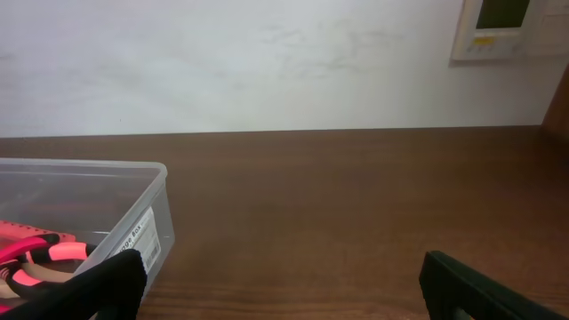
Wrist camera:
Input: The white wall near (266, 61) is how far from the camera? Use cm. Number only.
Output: 56.8
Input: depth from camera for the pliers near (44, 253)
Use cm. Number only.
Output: 29.4
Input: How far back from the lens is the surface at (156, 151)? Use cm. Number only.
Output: 56.4
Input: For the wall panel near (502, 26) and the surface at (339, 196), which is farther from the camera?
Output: wall panel near (502, 26)
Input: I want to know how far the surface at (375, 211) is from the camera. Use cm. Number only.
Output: 38.8
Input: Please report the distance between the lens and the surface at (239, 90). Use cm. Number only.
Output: 59.7
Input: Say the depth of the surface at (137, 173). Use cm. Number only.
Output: 30.7
